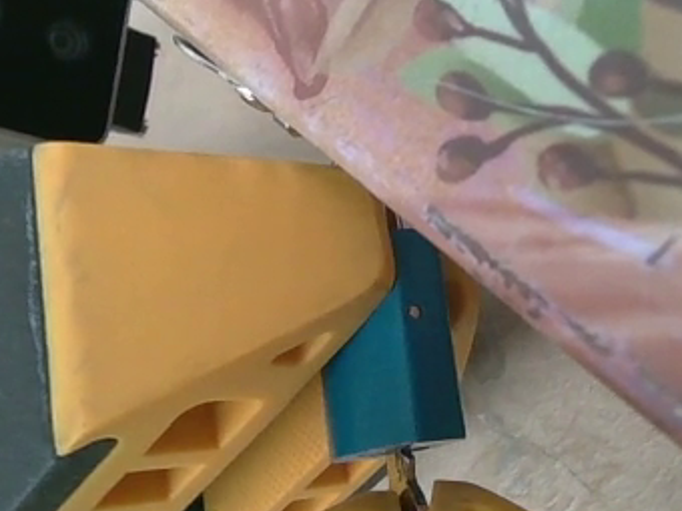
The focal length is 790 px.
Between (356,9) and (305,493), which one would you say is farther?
(305,493)

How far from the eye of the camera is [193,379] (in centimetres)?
8.3

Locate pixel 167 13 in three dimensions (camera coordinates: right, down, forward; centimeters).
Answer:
(-1.8, -2.5, 8.4)

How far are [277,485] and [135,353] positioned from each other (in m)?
0.042

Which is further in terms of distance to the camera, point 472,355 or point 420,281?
point 472,355

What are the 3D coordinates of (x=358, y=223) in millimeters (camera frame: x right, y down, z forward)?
(2, -4, 91)

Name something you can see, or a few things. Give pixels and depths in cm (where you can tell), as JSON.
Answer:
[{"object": "thin dark metal key", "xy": [412, 473]}, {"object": "pink illustrated tin", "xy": [678, 69]}, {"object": "blue padlock", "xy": [402, 365], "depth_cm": 8.9}]

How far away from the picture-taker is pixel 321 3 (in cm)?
6.3

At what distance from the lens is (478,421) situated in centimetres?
15.7

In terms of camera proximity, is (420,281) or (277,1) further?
(420,281)

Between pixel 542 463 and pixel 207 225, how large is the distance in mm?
87

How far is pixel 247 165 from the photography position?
91mm

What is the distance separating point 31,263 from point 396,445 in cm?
4.4

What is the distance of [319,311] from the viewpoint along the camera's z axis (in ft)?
0.284

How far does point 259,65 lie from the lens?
0.070 meters

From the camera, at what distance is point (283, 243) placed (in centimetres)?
8.9

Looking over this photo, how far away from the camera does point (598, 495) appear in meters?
0.133
